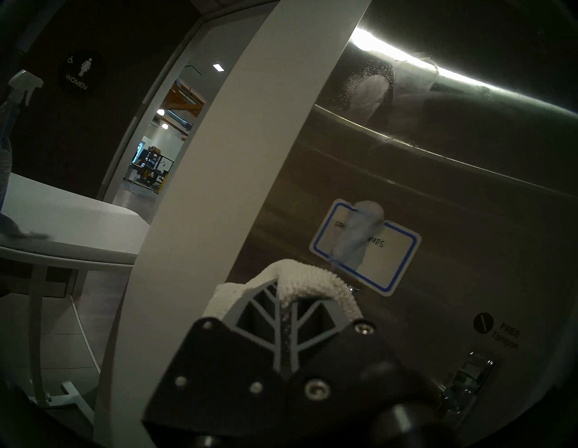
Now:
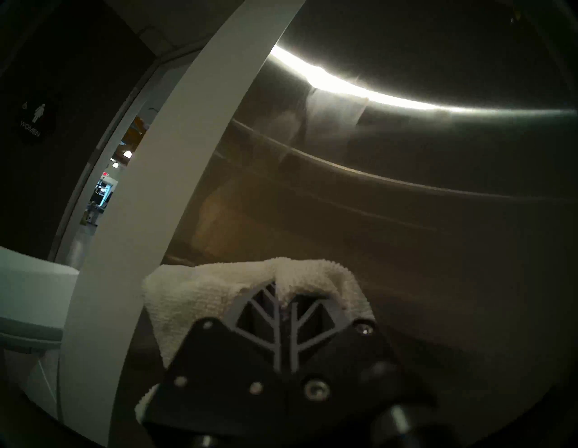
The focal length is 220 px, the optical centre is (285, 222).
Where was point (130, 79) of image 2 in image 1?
[175, 36]
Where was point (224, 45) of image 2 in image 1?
[295, 9]
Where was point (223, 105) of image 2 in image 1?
[305, 64]
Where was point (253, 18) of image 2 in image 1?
out of view
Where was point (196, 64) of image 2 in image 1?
[268, 24]
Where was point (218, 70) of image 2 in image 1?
[294, 32]
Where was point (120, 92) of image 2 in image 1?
[165, 49]
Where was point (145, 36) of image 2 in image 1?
out of view
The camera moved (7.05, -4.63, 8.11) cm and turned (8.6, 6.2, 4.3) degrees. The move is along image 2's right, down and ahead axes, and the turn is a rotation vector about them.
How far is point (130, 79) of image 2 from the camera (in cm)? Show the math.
In image 1: (175, 36)
Lens distortion: too large to triangulate
Depth by eye ≈ 133.5 cm
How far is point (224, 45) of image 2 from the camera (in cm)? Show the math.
In image 1: (295, 9)
Lens distortion: too large to triangulate
Depth by eye ≈ 43.3 cm
